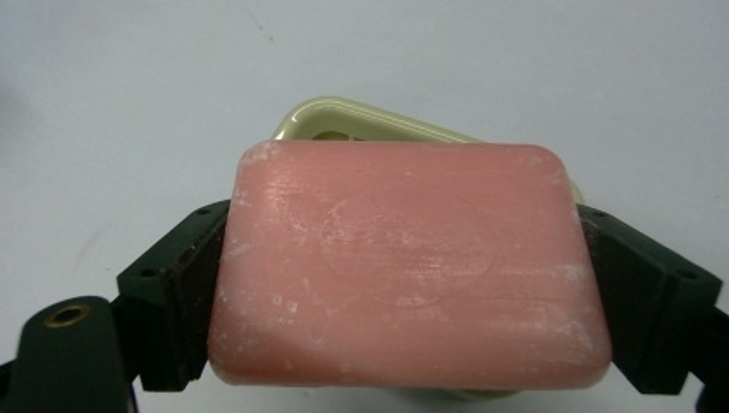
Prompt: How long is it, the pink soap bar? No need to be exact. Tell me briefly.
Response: Approximately 0.07 m.

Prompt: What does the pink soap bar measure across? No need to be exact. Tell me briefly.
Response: Something like 0.05 m.

